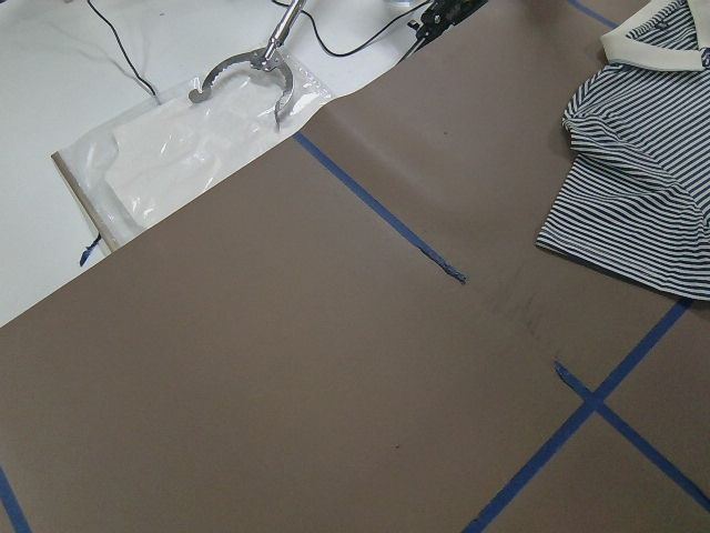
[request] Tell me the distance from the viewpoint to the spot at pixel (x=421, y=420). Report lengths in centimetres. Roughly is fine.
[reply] Approx. 42 cm.
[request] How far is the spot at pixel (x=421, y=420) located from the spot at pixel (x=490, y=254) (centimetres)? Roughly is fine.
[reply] Approx. 17 cm.
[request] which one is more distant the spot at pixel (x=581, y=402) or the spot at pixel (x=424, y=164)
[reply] The spot at pixel (x=424, y=164).
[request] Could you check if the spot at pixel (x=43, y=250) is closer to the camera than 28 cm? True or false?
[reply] False.
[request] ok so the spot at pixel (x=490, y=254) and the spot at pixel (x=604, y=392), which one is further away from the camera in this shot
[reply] The spot at pixel (x=490, y=254).
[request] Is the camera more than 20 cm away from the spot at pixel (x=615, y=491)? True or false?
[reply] True.
